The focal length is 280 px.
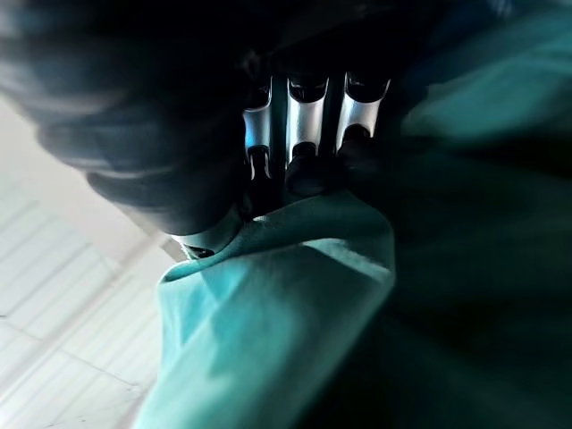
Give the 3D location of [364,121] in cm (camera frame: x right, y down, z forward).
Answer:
(2.9, -3.4, 8.9)

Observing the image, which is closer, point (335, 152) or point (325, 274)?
point (325, 274)

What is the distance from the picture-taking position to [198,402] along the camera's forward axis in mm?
71

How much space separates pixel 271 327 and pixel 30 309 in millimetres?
1644

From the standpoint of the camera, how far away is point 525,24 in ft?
0.207

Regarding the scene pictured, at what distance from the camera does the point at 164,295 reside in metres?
0.093

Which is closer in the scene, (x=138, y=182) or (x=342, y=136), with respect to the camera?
(x=138, y=182)

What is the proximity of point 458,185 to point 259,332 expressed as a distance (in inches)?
2.86

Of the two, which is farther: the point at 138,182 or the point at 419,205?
the point at 419,205

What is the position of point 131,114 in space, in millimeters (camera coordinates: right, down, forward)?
(-25, -20, 50)

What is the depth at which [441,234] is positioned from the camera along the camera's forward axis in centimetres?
8.7

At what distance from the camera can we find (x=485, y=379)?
72 millimetres

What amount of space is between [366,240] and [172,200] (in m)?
0.051

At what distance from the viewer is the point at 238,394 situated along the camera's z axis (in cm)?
6.8

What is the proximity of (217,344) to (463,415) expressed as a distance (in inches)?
2.51

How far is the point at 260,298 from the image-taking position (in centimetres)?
7.0

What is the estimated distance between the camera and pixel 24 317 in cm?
123.0

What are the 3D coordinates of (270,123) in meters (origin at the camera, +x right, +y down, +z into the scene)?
(-0.001, -0.035, 0.095)

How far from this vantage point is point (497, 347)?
0.254 feet

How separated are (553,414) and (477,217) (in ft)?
0.170

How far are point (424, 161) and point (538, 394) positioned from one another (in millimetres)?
64
